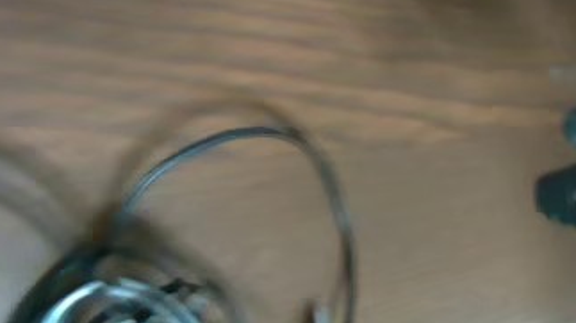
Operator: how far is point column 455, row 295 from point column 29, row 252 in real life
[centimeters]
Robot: ~25.9 cm
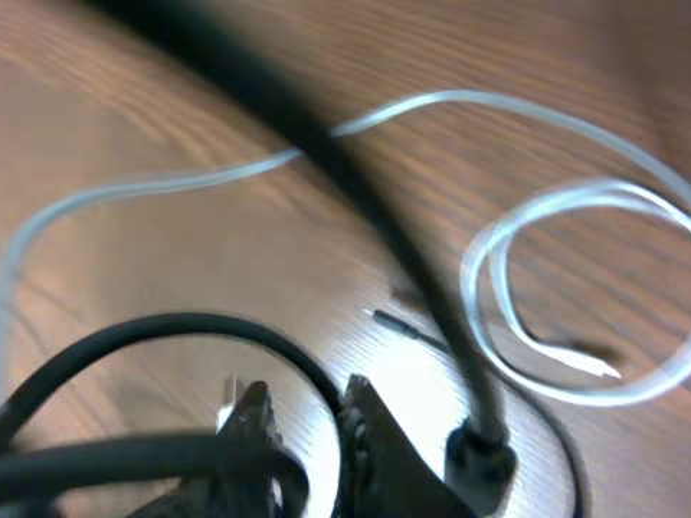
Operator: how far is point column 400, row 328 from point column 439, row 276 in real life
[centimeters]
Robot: ~3.9 cm
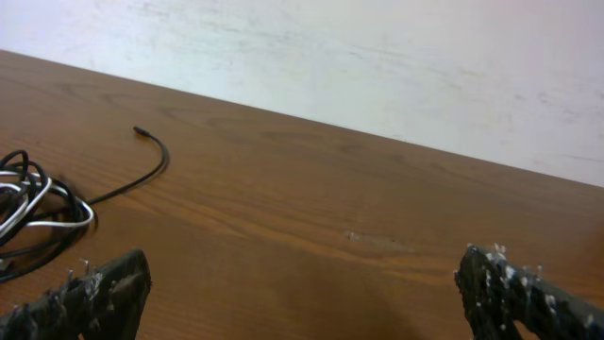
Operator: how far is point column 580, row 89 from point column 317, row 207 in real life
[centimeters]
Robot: ~50.3 cm
